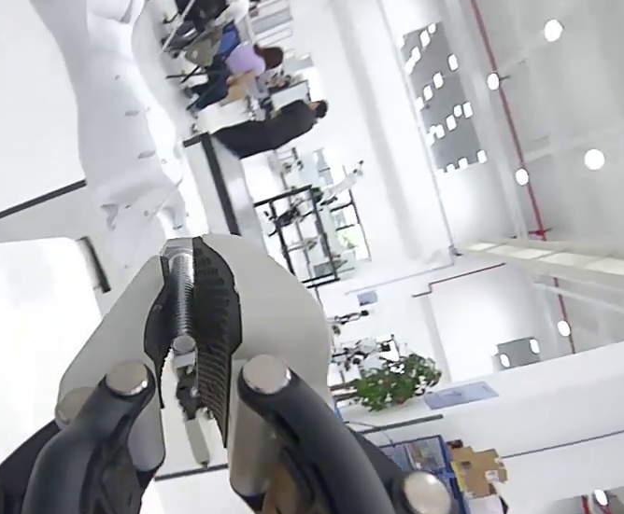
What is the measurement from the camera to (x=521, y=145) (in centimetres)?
626.8

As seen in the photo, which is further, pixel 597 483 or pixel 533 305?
pixel 533 305

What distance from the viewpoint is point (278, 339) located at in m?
0.10

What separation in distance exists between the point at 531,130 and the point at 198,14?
4286 millimetres

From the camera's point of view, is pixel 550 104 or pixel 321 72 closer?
pixel 550 104

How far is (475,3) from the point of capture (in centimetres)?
607.1

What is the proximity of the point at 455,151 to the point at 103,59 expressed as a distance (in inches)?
252.75

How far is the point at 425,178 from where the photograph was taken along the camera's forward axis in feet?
20.79

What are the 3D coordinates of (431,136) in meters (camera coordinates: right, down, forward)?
(1.497, -1.585, 6.382)

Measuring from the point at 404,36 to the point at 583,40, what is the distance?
7.382 ft

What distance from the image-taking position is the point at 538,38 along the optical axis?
208.73 inches

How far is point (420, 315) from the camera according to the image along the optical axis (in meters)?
6.21

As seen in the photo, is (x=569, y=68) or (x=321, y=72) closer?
(x=569, y=68)

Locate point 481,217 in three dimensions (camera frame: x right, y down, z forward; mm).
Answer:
(2170, -500, 6482)

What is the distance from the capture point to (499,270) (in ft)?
20.59

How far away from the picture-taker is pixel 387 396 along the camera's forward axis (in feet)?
16.38

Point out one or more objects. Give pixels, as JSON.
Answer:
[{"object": "threaded bolt", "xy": [177, 300]}]

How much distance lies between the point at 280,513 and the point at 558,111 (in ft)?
20.32
